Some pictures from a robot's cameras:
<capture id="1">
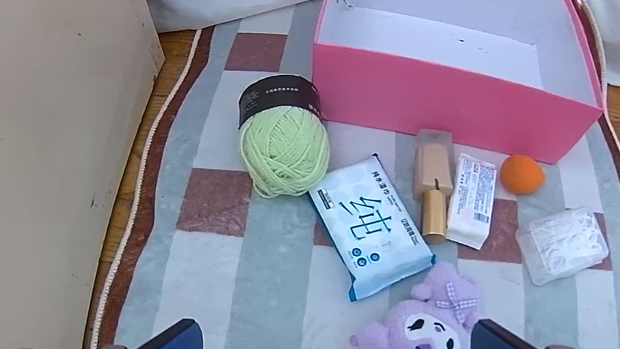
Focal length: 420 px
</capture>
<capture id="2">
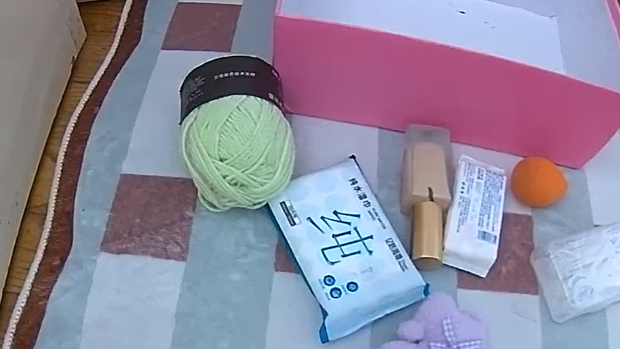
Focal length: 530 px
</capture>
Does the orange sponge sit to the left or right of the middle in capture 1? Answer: Right
